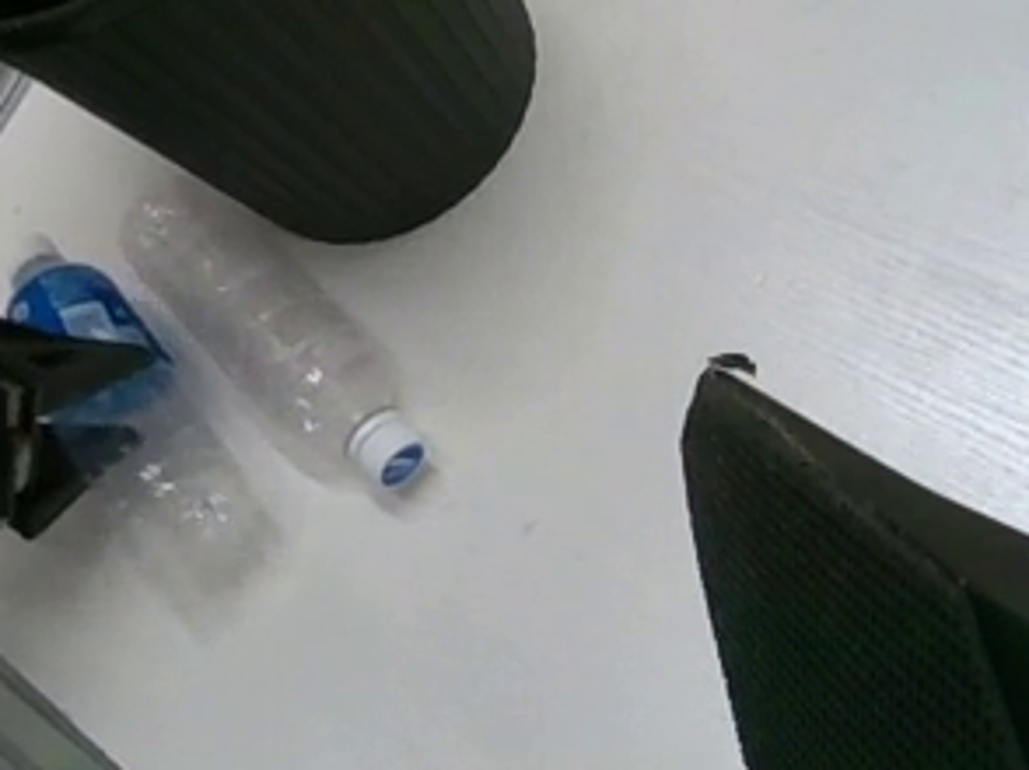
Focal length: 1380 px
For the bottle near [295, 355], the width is 2.6 in.
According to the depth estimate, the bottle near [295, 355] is 27.9 in from the camera.
